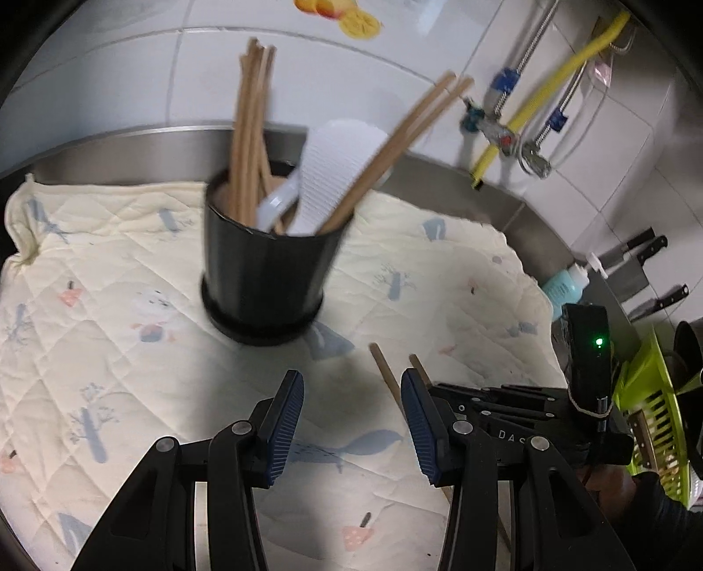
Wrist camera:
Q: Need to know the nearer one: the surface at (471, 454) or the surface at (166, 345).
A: The surface at (471, 454).
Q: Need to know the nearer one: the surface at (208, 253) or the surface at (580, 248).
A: The surface at (208, 253).
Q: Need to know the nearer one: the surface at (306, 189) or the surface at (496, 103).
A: The surface at (306, 189).
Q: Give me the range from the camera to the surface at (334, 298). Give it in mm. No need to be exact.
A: 270 millimeters.
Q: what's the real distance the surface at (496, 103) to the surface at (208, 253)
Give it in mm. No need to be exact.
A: 392 millimeters.
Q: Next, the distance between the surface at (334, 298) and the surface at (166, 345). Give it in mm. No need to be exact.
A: 164 millimeters.
